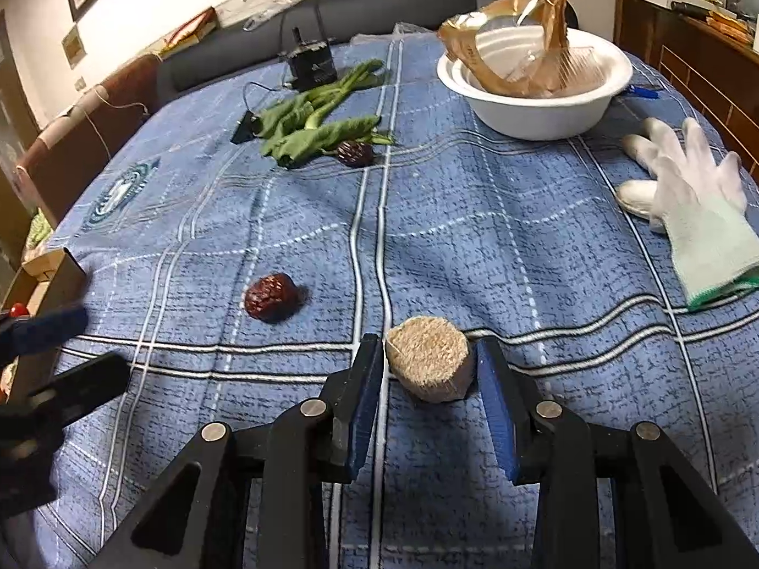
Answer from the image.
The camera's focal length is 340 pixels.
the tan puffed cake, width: 30 mm
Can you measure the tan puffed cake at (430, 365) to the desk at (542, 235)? 98 mm
